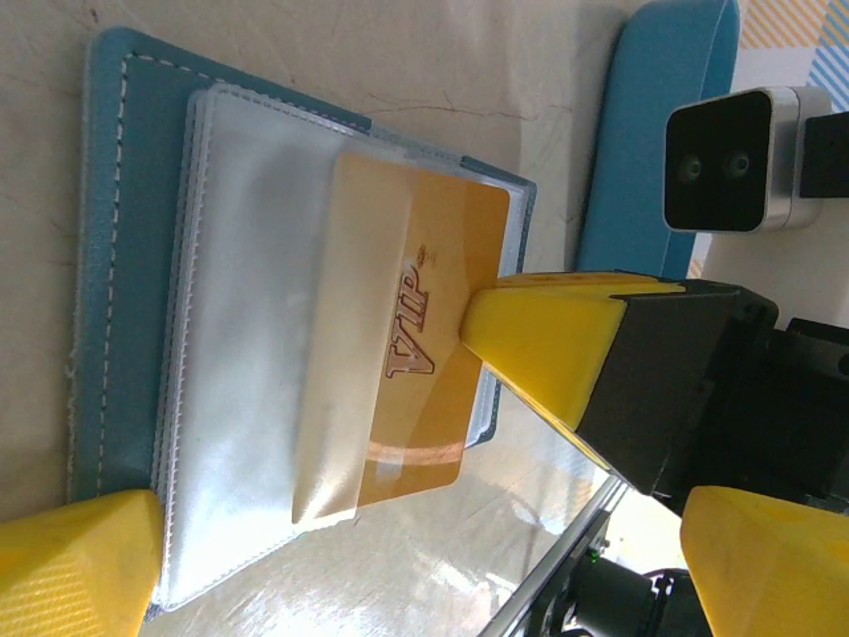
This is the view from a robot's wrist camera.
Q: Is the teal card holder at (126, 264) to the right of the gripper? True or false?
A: False.
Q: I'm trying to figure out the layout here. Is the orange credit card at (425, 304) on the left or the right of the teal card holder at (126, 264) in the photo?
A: right
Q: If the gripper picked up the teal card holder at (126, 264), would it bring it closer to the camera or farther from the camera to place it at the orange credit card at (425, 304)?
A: farther
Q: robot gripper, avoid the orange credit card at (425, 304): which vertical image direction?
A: down
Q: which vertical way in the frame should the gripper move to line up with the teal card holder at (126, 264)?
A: up
